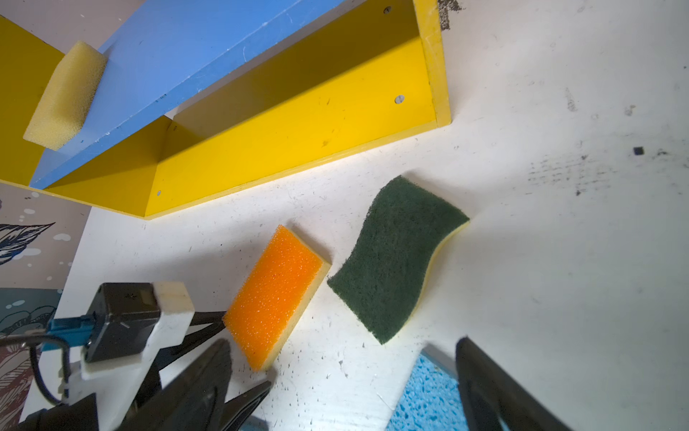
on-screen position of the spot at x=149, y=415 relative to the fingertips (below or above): below
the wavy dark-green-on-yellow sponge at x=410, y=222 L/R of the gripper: right
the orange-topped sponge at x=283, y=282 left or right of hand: left
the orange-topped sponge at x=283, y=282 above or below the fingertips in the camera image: above
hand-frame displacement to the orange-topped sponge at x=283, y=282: left: 6.0 cm; down: 7.6 cm; forward: 12.2 cm
